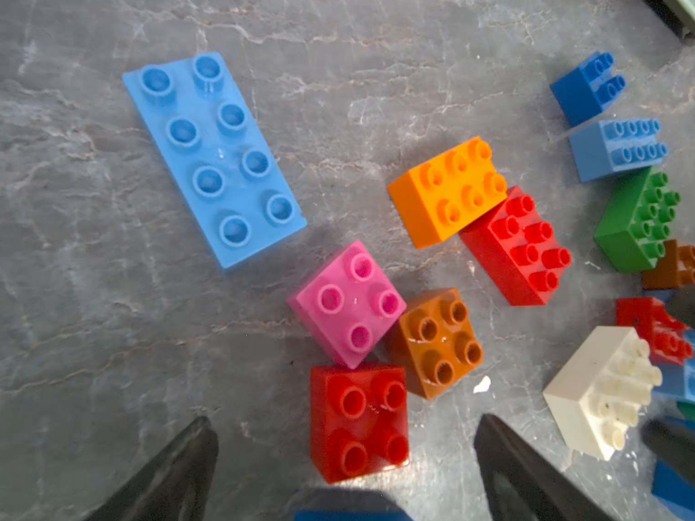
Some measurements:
How far apart are the fingertips and the long light-blue brick @ <213, 160> (metres)? Leave out the unit.
=> 0.089
In this wrist-cam shot, should you move up or down to point straight at the orange brick @ <449, 192>?
=> up
How far left or right, up or down, and forward or back must the fingertips move to reach the pink brick @ <347, 304> (metres)? Leave out the unit. Use signs: + is right and up and forward.
=> (0.001, 0.023, 0.028)
How far into the scene is the red square brick @ <359, 420>, counting from the camera (metres)? Leave out the unit.
=> 0.104
